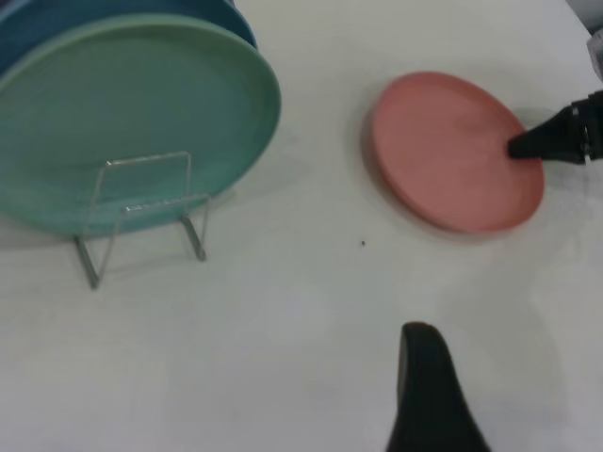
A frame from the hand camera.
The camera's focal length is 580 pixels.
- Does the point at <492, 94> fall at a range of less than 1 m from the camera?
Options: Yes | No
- Yes
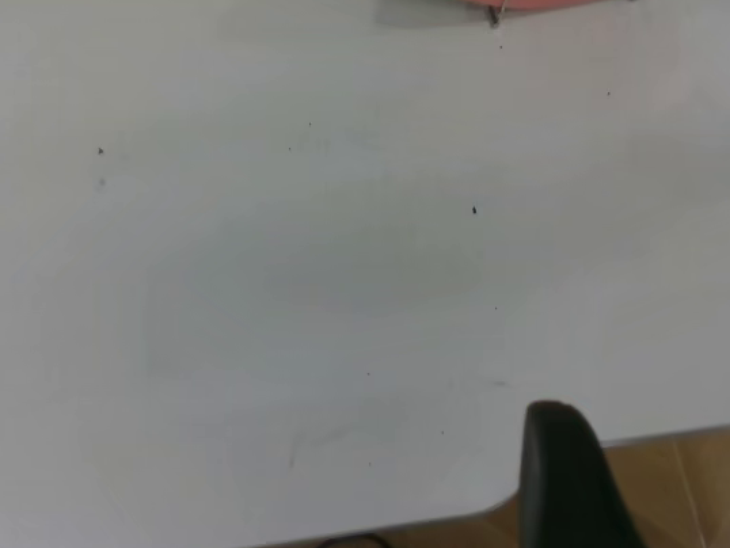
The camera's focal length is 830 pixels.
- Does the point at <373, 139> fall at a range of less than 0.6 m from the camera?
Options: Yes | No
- Yes
